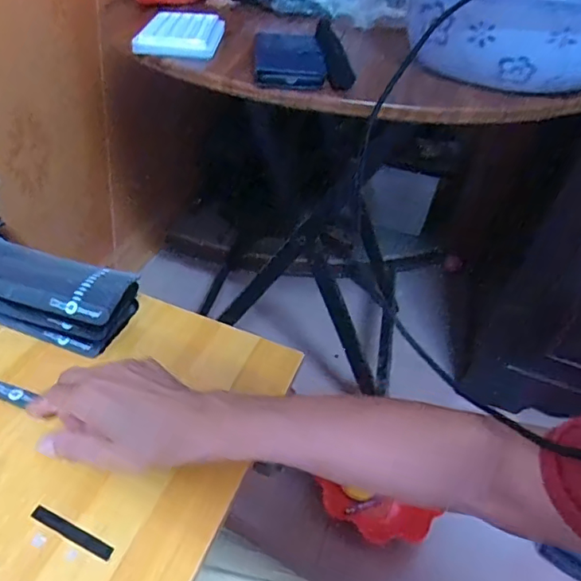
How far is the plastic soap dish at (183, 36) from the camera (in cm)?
66.4
